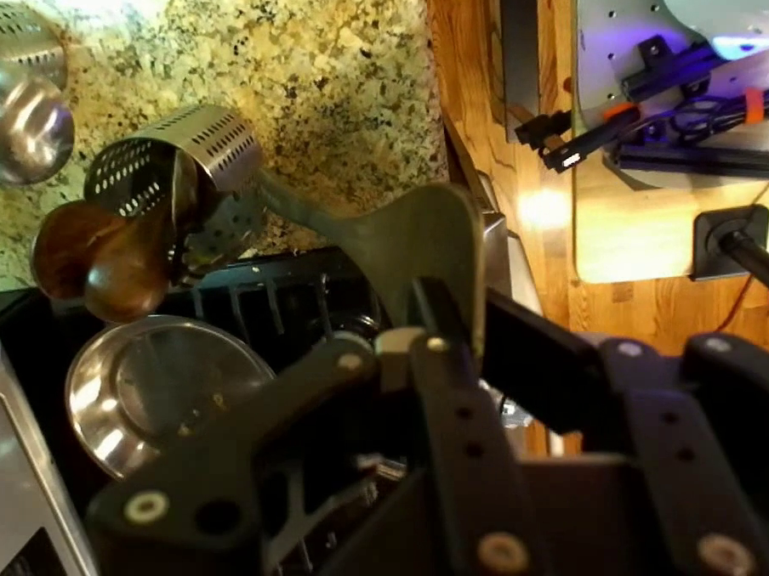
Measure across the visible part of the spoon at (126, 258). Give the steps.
Actual span ~ 6.0 cm
Edges: (95, 255), (169, 263)
Span in the image = sqrt((169 - 95)**2 + (263 - 255)**2) = 74 px
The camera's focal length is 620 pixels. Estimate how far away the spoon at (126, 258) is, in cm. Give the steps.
Distance from the camera = focal length * actual span / span in the image = 620 * 6.0 / 74 = 50.3 cm
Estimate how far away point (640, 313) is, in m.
1.604
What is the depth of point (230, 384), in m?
0.810
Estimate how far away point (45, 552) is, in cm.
73.6
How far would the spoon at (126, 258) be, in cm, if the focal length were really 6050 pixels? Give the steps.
Distance from the camera = focal length * actual span / span in the image = 6050 * 6.0 / 74 = 490.5 cm
